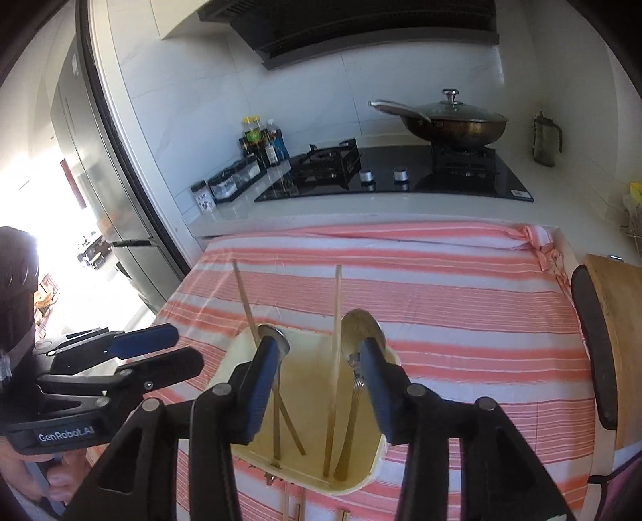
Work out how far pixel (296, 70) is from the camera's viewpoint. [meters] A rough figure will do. roughly 0.75 meters
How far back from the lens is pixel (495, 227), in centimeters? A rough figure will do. roughly 37 centimeters
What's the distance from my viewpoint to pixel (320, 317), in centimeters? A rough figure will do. roughly 39 centimeters
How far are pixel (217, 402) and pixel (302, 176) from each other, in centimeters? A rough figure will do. roughly 76 centimeters
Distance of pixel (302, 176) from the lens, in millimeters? roughly 740 millimeters
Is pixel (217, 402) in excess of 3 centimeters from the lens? yes
